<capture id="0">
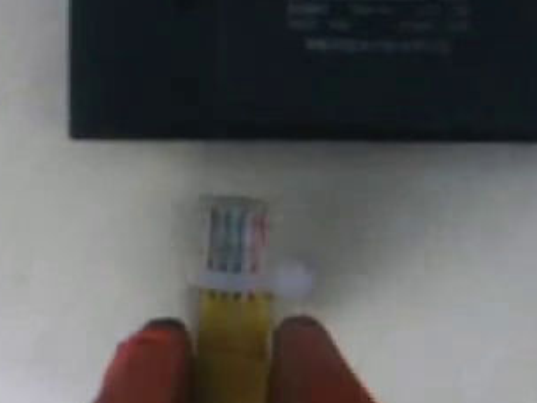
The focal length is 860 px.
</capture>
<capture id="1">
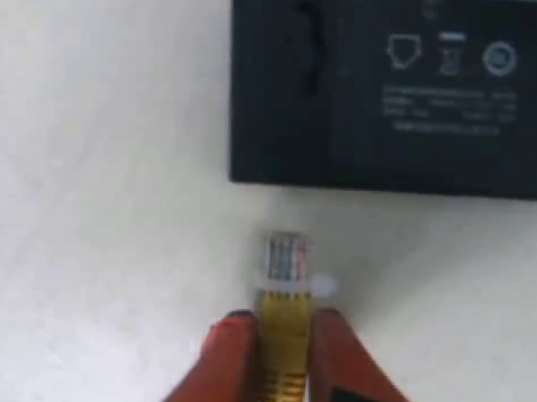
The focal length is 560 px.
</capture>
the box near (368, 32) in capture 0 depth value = 12 centimetres
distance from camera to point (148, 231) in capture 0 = 14 centimetres
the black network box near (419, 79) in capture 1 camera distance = 11 centimetres
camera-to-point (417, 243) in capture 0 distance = 15 centimetres
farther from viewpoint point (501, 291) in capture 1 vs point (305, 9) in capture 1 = point (501, 291) in capture 1
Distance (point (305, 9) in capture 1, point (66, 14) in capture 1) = 6 centimetres
